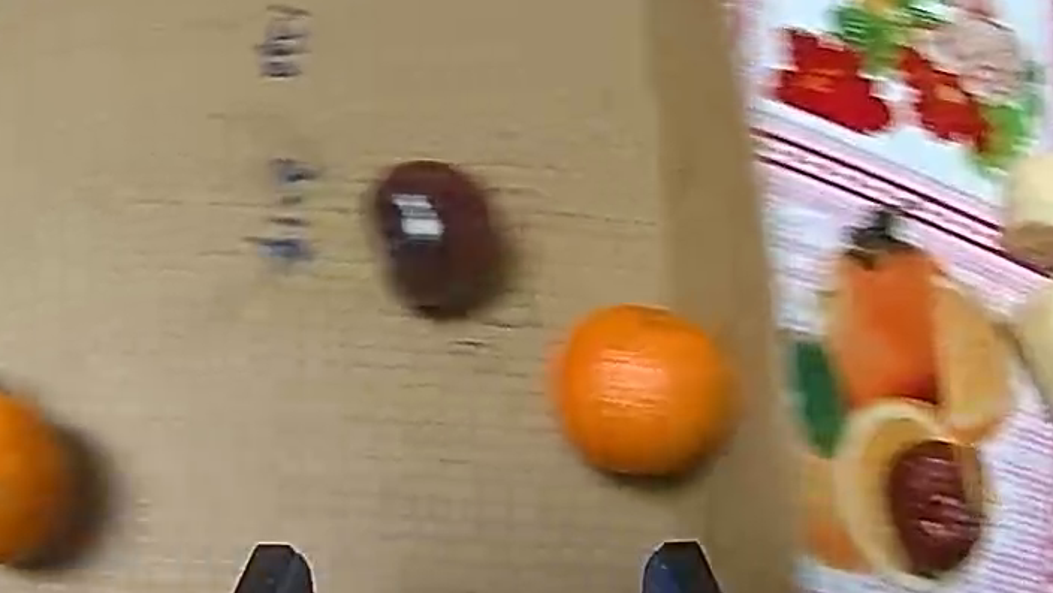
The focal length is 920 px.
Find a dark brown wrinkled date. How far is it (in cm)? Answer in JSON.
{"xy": [433, 216], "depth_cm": 18.5}
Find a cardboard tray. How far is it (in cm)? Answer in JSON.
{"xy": [133, 53], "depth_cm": 21.2}
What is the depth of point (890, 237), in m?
0.228
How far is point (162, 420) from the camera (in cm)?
18.6
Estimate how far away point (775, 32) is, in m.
0.245
